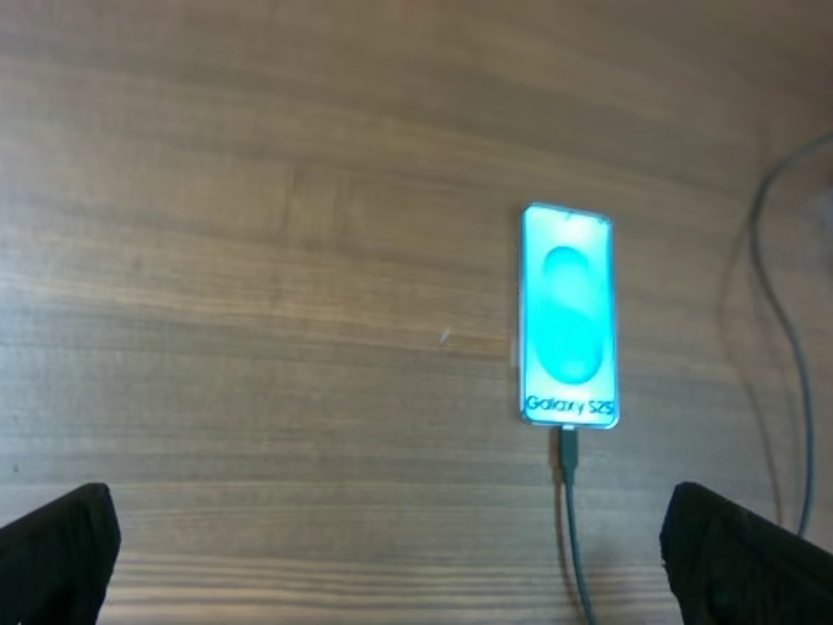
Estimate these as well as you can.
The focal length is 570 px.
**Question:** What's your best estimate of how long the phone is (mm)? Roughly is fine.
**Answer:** 147 millimeters

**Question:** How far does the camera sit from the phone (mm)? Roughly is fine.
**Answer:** 377 millimeters

